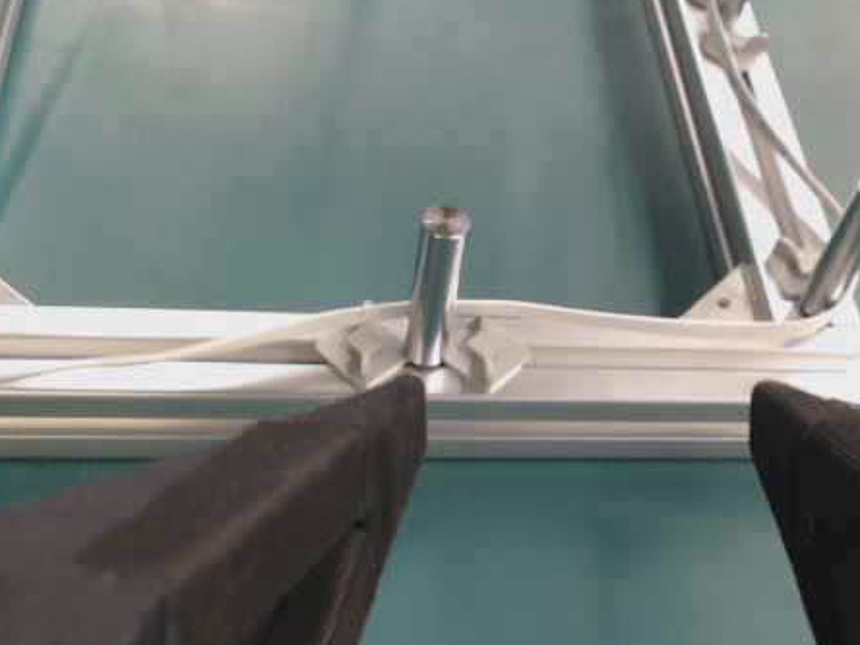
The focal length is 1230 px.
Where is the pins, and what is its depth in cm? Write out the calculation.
Position in the image: (436, 285)
Edges: (412, 285), (458, 291)
Apparent size = √((458 - 412)² + (291 - 285)²) = 46 px
Real size ≈ 1.2 cm
Depth = focal length × real size / apparent size = 1230 × 1.2 / 46 = 32.1 cm
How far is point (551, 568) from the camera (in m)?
0.34
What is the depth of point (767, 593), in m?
0.35
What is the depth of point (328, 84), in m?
0.46
